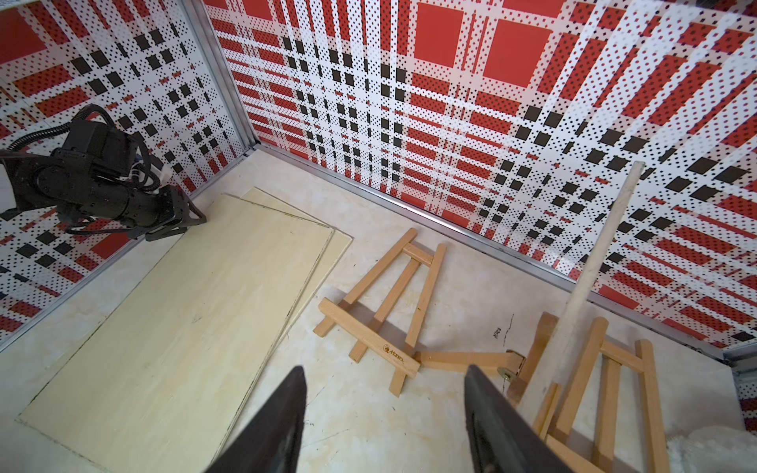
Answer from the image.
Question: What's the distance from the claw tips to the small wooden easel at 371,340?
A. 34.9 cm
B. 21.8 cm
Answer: A. 34.9 cm

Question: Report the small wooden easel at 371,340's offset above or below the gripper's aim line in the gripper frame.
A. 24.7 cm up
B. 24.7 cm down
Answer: B. 24.7 cm down

